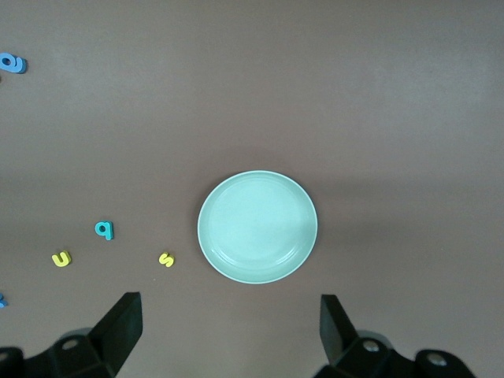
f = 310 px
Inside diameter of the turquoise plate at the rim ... 188 mm
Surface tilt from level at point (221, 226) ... 4°
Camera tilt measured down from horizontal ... 77°
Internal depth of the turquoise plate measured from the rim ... 21 mm
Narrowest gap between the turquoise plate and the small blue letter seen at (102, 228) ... 144 mm
